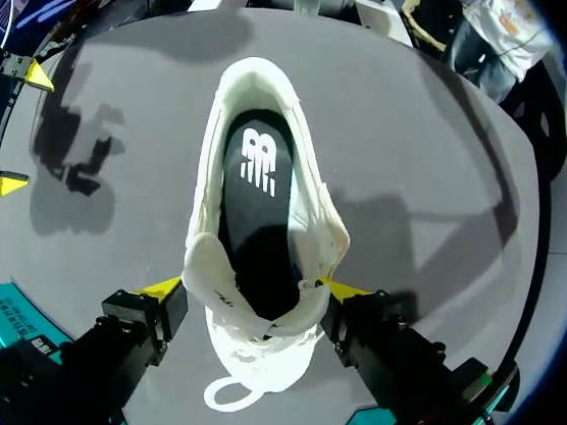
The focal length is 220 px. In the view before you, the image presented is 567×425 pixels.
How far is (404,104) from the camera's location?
0.792 feet

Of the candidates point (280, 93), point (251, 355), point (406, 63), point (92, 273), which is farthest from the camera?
point (406, 63)

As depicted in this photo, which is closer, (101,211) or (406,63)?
(101,211)

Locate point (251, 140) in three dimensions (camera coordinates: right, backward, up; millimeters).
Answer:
(-27, -178, 63)

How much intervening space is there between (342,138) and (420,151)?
0.12 metres

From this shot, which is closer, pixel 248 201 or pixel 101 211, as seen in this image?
pixel 248 201

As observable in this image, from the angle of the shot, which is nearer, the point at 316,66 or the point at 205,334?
the point at 205,334

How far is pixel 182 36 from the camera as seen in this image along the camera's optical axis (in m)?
0.22

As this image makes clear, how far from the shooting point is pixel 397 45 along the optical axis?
250 mm

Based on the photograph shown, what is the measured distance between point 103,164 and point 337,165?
0.971 ft

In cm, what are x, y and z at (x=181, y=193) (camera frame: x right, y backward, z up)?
(-11.0, -21.5, 2.0)

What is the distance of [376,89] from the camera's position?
239mm

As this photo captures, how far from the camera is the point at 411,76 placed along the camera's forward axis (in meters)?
0.25

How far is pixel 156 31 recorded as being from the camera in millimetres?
220

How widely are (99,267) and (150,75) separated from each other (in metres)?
0.28

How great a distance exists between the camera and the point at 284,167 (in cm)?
18.0

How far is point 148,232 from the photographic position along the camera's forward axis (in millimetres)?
209

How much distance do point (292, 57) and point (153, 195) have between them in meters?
0.25

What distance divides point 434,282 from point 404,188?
141 millimetres

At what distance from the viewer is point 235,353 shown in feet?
0.48

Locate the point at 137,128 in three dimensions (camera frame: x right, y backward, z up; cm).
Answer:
(-18.3, -21.3, 10.6)

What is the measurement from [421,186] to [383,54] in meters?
0.21

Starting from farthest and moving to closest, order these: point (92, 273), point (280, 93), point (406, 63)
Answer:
point (406, 63) > point (92, 273) > point (280, 93)
